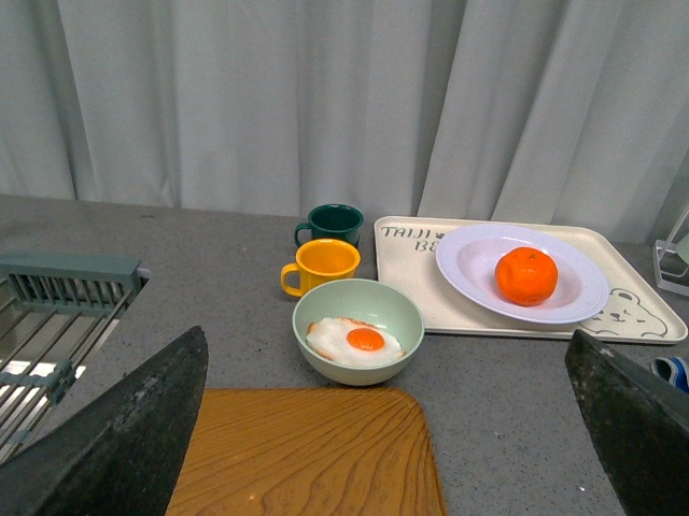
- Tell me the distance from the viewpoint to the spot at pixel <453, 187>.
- The camera is 68.3 cm from the spot at pixel <453, 187>.
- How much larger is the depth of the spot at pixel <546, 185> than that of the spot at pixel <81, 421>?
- Approximately 60.1 cm.
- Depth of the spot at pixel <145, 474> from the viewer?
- 7.5 cm, roughly.
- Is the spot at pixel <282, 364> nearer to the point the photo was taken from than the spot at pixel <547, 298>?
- yes
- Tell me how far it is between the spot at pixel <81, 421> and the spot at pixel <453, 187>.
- They're about 66.9 cm apart.
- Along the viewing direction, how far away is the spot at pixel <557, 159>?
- Estimated at 64.1 cm.
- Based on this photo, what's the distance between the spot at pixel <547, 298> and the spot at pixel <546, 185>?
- ~21.7 cm
